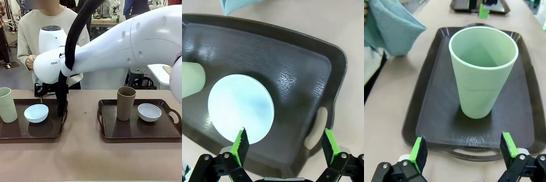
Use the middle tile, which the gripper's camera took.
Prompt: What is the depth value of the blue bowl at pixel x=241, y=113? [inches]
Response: 8.3 in

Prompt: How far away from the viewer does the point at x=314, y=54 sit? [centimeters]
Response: 22.2 cm

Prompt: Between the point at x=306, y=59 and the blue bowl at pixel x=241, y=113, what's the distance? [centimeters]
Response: 14.0 cm

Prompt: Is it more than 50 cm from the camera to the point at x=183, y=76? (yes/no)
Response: no

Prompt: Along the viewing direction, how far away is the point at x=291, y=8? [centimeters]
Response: 21.9 cm

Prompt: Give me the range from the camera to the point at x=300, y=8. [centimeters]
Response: 21.5 cm

